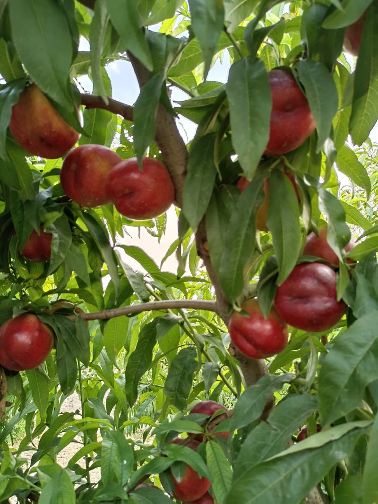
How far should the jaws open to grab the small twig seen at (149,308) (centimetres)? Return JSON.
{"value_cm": 0.8}
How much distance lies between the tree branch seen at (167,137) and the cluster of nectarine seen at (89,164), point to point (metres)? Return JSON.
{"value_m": 0.100}
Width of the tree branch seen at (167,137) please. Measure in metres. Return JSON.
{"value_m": 0.024}
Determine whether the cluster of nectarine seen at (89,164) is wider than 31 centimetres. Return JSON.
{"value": false}
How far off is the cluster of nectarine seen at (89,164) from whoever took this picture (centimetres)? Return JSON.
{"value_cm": 83.7}
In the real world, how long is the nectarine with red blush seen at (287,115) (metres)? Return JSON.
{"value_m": 0.068}
